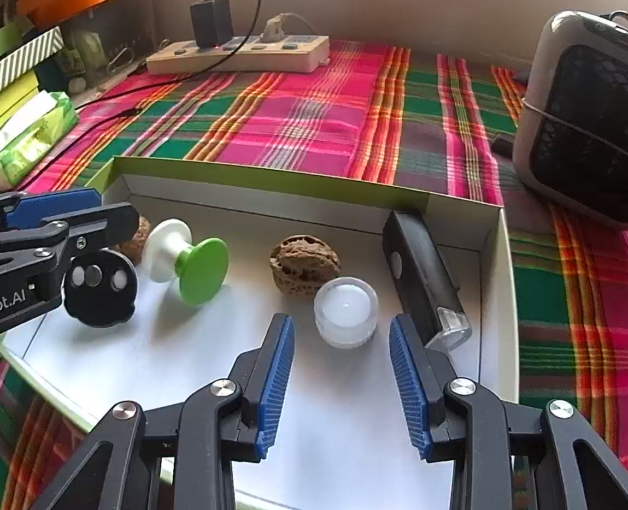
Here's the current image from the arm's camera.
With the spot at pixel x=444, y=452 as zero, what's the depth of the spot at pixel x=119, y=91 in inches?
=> 12.1 inches.
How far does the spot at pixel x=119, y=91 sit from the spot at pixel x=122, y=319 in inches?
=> They're about 15.1 inches apart.
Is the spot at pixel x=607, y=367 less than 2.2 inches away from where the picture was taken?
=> no
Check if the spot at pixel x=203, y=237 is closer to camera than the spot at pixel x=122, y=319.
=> no
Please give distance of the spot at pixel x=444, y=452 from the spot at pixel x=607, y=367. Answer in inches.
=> It comes to 5.2 inches.
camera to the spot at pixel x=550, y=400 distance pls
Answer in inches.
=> The camera is 4.5 inches from the spot at pixel x=550, y=400.
